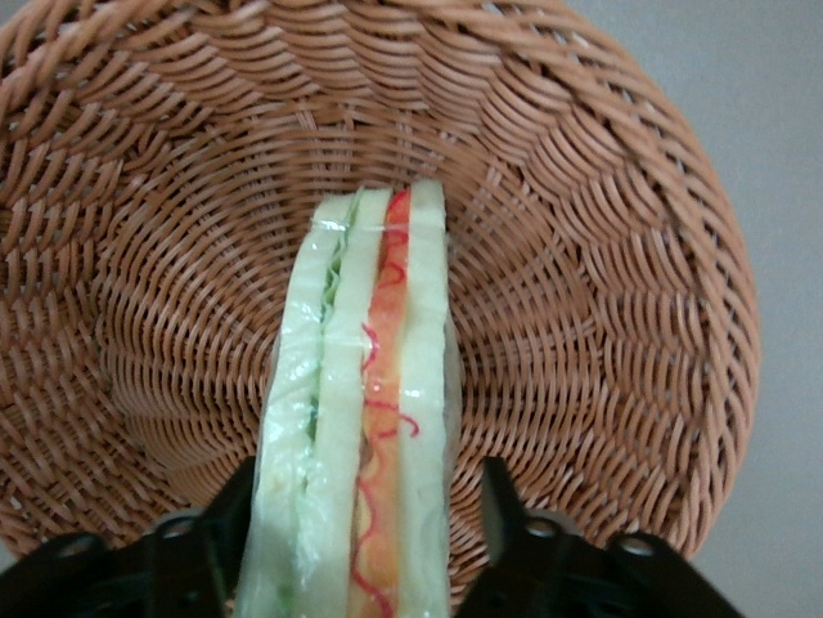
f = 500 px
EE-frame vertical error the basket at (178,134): Up by 4.5 inches.
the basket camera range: 7.2 inches.
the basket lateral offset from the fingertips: Left by 2.9 inches.
